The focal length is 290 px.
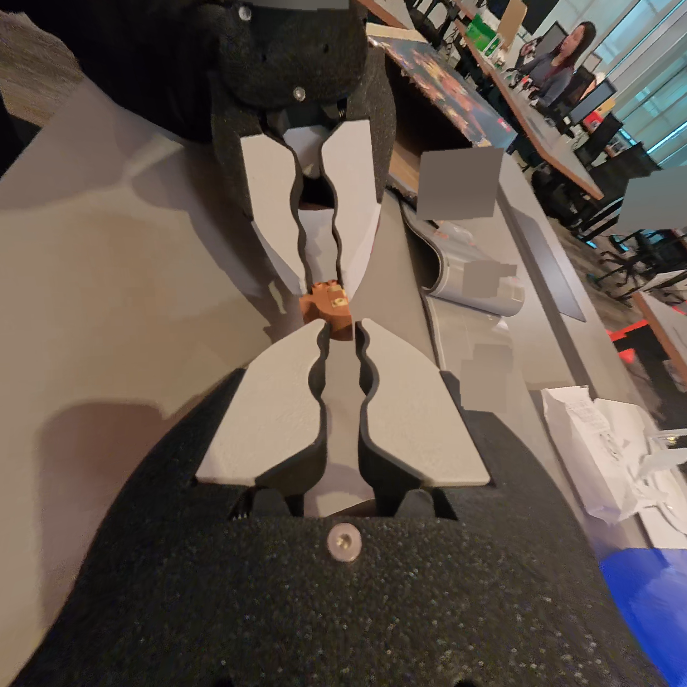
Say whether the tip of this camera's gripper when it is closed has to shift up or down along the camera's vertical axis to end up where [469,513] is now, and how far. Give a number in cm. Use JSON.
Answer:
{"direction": "down", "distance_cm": 4.4}

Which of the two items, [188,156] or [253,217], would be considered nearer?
[253,217]

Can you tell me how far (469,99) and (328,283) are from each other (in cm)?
52.9

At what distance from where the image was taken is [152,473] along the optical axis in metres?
0.06

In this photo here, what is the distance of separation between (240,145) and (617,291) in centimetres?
512.7

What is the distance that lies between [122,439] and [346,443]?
125mm

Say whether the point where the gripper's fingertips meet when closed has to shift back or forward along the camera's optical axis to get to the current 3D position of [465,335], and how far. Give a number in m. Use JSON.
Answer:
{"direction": "forward", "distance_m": 0.161}

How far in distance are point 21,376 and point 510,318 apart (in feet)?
1.44

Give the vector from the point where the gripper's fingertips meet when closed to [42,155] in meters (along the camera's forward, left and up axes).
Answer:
(0.041, 0.193, 0.111)

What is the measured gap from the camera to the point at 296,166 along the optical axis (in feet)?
0.50

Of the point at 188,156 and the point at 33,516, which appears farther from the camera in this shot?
the point at 188,156

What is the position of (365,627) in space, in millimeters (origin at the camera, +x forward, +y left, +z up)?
(41, -3, -40)

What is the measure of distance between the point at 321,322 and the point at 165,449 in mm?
70

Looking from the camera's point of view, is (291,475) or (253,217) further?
(253,217)

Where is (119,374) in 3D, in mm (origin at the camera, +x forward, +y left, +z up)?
(152, 118, -17)

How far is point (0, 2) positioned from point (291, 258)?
0.30 meters

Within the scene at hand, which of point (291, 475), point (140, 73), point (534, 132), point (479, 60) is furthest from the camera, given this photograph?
point (479, 60)

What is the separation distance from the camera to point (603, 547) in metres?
0.27

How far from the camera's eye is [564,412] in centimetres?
29.2

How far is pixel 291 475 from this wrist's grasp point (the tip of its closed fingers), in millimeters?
87

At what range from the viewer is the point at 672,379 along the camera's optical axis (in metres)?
1.28

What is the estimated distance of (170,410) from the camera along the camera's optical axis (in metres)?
0.16

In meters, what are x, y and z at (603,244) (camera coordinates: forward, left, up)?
(4.485, -4.040, 1.545)

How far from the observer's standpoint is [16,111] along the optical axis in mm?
1045

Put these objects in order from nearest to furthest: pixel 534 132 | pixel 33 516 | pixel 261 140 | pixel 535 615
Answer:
1. pixel 535 615
2. pixel 33 516
3. pixel 261 140
4. pixel 534 132

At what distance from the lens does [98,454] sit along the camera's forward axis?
135 millimetres

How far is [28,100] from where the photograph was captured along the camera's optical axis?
1086 millimetres
